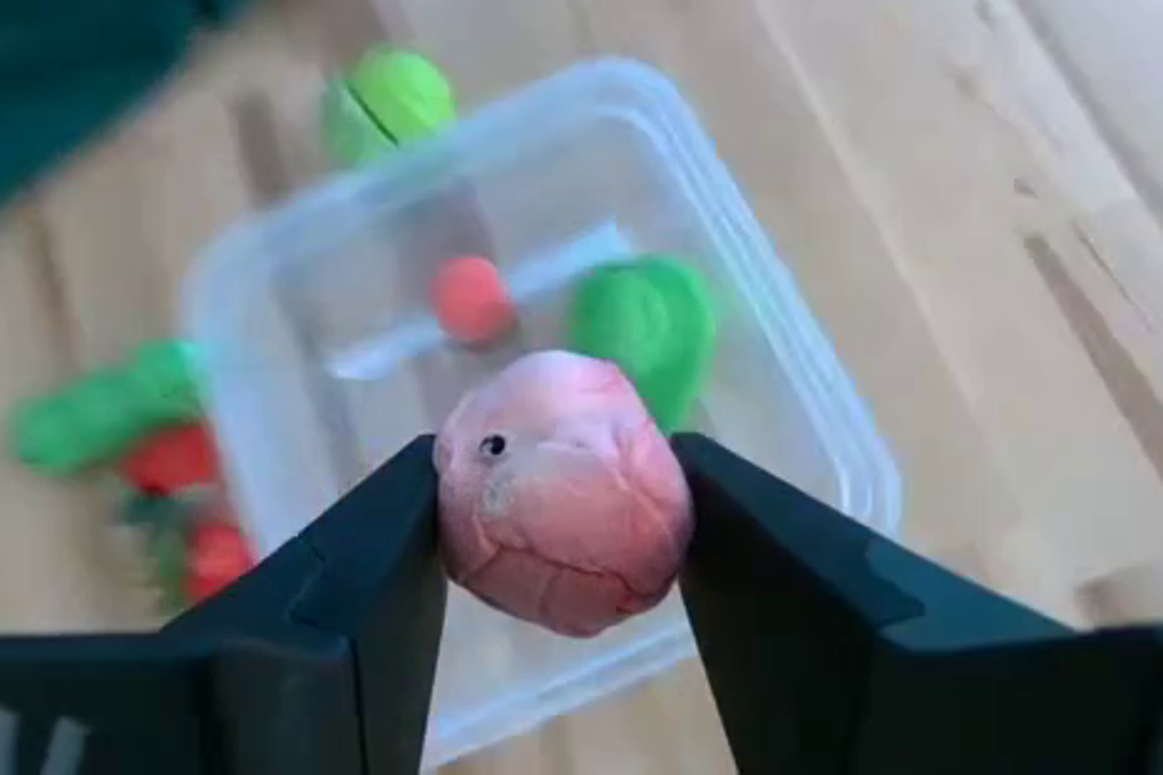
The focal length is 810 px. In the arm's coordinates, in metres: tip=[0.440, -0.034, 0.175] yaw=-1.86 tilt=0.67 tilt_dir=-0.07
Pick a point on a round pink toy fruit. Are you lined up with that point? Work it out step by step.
Round pink toy fruit: at (562, 520)
Where the gripper would land if lowered straight down: (569, 466)
Offset right in the picture ≈ 0.000 m
Offset up in the picture ≈ -0.008 m
Picture right, in the arm's axes = (cos(yaw), sin(yaw)) = (cos(-1.86), sin(-1.86)) = (-0.285, -0.958)
Picture up, in the arm's axes = (-sin(yaw), cos(yaw)) = (0.958, -0.285)
Move = offset right · picture right + offset up · picture up = 0.000 · (-0.285, -0.958) + (-0.008) · (0.958, -0.285) = (-0.008, 0.002) m
Goal = tip + move = (0.440, -0.034) + (-0.008, 0.002) = (0.432, -0.032) m
Distance to move = √((-0.008)² + 0.002²) = 0.008 m
Lined up (within 0.02 m)? 0.008 < 0.02, so yes
